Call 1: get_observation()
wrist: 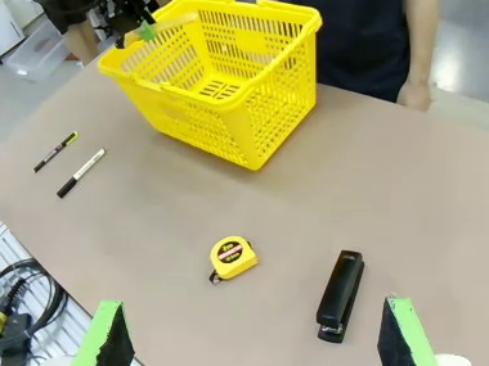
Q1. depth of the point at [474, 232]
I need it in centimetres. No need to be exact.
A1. 60

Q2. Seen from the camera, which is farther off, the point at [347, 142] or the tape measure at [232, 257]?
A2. point at [347, 142]

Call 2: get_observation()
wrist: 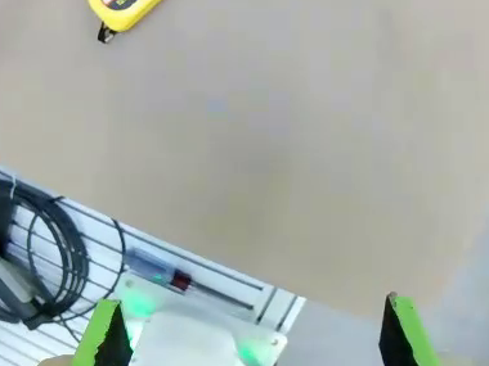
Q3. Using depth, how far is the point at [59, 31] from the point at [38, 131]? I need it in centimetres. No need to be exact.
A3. 10

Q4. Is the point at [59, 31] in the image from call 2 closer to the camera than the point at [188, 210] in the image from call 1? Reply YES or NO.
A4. YES

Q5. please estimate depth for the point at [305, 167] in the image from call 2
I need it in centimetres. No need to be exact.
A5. 42

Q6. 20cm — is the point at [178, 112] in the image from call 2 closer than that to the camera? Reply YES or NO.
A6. NO

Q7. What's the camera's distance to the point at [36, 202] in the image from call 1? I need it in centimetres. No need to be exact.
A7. 91

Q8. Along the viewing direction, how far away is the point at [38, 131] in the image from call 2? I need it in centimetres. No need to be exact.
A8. 42

